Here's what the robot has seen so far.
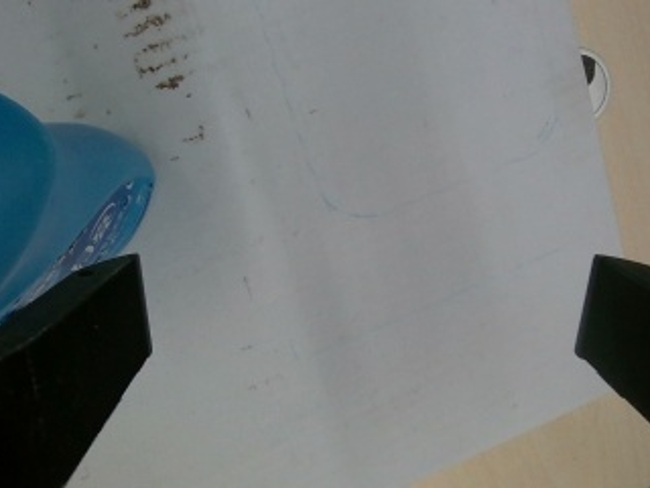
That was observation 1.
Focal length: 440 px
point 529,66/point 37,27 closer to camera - point 37,27
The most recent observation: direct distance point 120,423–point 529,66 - 354 millimeters
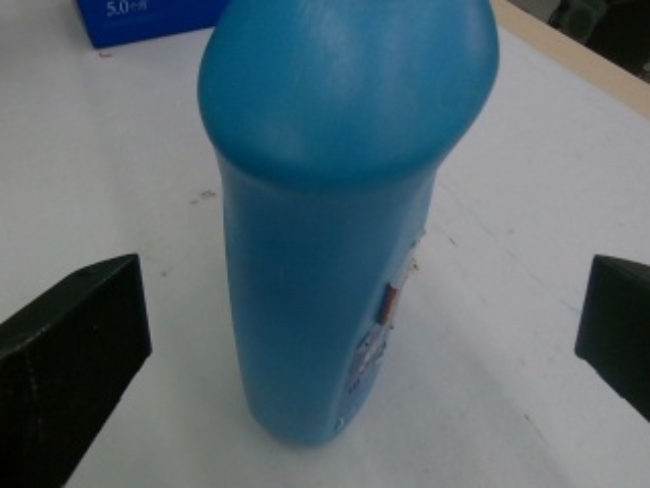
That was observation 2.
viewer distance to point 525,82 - 376 millimeters
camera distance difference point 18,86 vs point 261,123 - 252 millimeters
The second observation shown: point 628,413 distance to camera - 203 millimeters
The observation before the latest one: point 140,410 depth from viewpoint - 278 millimeters
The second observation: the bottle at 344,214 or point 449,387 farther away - point 449,387
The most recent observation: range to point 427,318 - 228 millimeters
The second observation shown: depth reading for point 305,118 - 72 millimeters
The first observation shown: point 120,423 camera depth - 276 millimeters
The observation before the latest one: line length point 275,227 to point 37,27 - 172 millimeters
